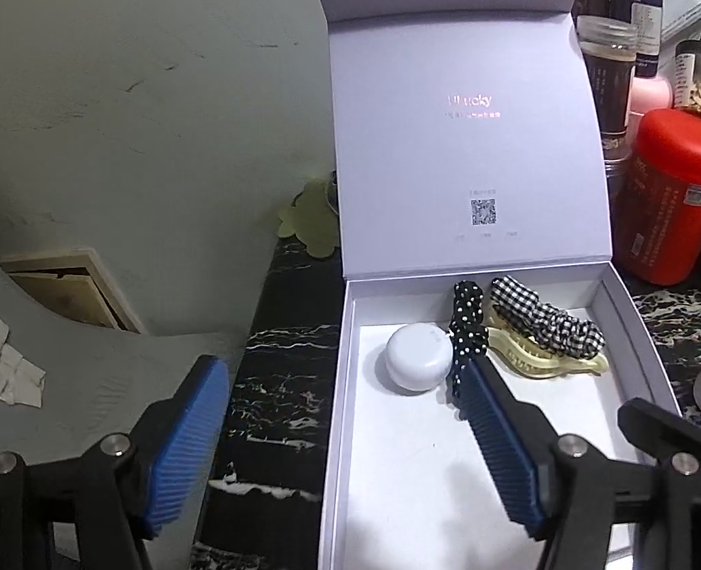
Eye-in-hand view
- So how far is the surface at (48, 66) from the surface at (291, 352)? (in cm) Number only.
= 56.0
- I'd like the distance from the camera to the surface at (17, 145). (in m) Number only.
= 0.534
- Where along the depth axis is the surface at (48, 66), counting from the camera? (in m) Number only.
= 0.439
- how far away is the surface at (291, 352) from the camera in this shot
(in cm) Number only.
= 35.5
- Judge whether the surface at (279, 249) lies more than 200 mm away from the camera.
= Yes
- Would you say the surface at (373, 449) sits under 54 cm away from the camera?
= Yes
